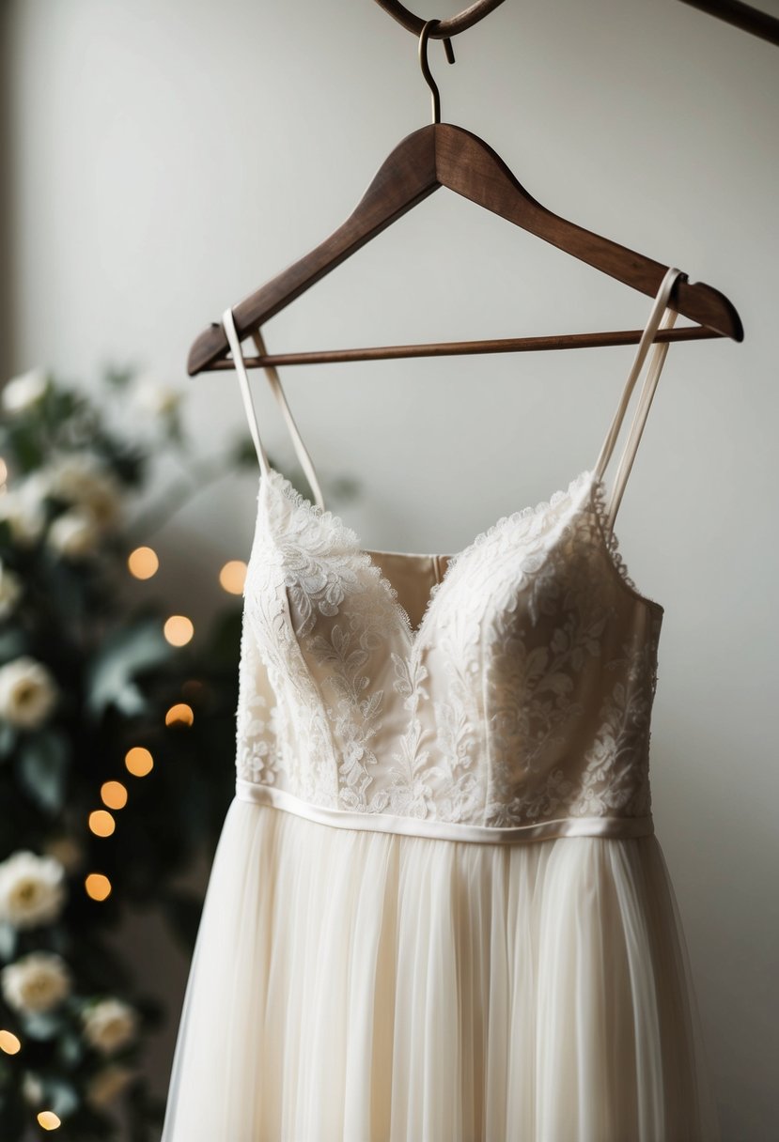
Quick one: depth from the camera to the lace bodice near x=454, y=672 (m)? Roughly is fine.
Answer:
1.13 m
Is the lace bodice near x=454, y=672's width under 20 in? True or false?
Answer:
true
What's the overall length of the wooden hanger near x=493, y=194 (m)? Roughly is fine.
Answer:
0.41 m
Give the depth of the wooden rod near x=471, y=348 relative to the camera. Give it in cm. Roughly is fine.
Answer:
117 cm
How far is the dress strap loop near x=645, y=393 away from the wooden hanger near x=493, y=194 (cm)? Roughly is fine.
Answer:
19 cm
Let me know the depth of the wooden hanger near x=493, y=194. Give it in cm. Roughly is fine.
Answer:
111 cm
